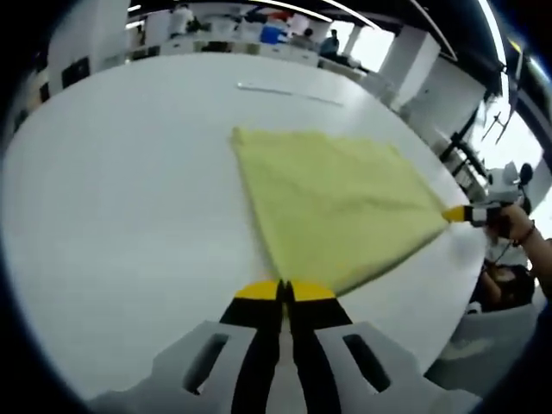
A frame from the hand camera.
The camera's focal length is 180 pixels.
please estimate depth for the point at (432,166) Approx. 0.419 meters.
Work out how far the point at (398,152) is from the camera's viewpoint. Approx. 0.350 meters.
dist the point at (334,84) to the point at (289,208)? Approx. 0.723 meters.
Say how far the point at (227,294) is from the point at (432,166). Approx. 0.614 meters.
